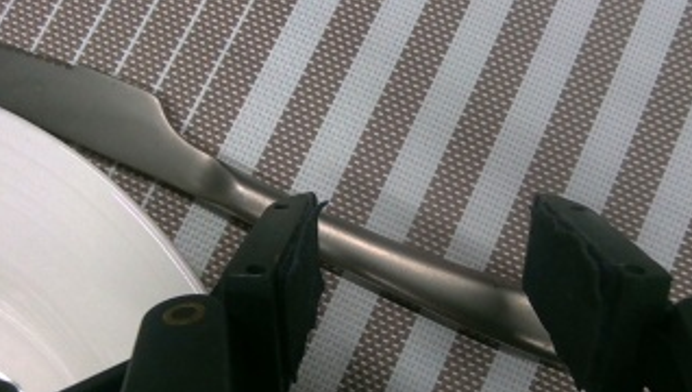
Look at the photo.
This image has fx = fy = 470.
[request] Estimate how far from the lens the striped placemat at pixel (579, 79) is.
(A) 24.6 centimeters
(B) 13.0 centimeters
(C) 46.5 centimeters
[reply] (B)
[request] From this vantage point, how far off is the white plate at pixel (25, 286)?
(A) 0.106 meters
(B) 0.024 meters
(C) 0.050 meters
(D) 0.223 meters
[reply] (A)
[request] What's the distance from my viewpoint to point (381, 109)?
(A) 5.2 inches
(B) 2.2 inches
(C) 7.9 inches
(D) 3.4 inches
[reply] (A)
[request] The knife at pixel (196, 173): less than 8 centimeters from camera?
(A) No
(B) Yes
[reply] (A)
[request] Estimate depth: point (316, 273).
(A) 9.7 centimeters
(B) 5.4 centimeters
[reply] (A)
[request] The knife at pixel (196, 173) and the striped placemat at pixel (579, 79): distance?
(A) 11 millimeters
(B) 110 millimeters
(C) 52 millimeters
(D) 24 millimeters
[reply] (B)
